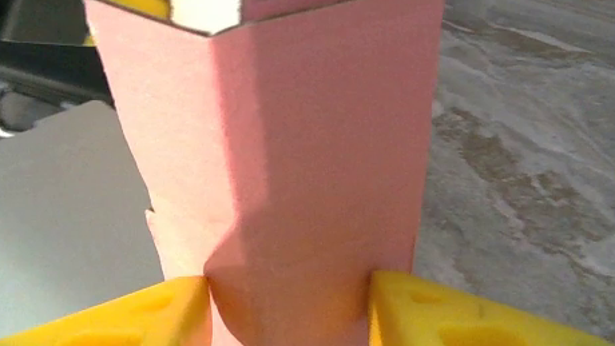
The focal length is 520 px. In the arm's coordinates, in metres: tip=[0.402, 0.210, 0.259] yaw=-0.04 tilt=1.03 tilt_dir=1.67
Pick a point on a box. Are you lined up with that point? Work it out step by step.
Box: pixel (282, 127)
Going straight down, the gripper lands at: (289, 298)
Gap right in the image ≈ 0.010 m
Gap up in the image ≈ 0.012 m
Image right, in the arm's axes = (cos(yaw), sin(yaw)) = (cos(-0.04), sin(-0.04)) = (0.999, -0.040)
Image up, in the arm's axes = (-sin(yaw), cos(yaw)) = (0.040, 0.999)
Move = gap right × image right + gap up × image up = 0.010 × (0.999, -0.040) + 0.012 × (0.040, 0.999) = (0.010, 0.012) m
New position = tip + move = (0.402, 0.210) + (0.010, 0.012) = (0.412, 0.222) m
Distance to move = √(0.010² + 0.012²) = 0.016 m
Lined up (within 0.02 m)? 0.016 < 0.02, so yes
